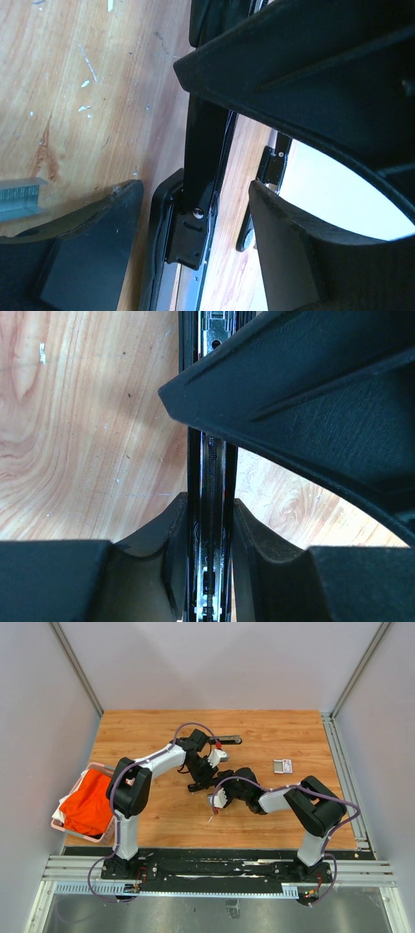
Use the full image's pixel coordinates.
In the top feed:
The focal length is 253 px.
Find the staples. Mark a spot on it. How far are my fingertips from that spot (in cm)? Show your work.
Where the fingertips would meet: at (194, 187), depth ≈ 14.9 cm
Staples: at (22, 196), depth ≈ 9.9 cm
Ahead = object depth - fingertip depth = 9.9 - 14.9 = -5.0 cm
Right of the fingertips ≈ -6.6 cm
Down from the fingertips ≈ -0.3 cm
Total distance = √(ahead² + right² + down²) = √((-5.0)² + (-6.6)² + (-0.3)²) = 8.3 cm
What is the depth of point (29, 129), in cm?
9.5
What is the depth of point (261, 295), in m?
0.543
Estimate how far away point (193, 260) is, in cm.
15.2
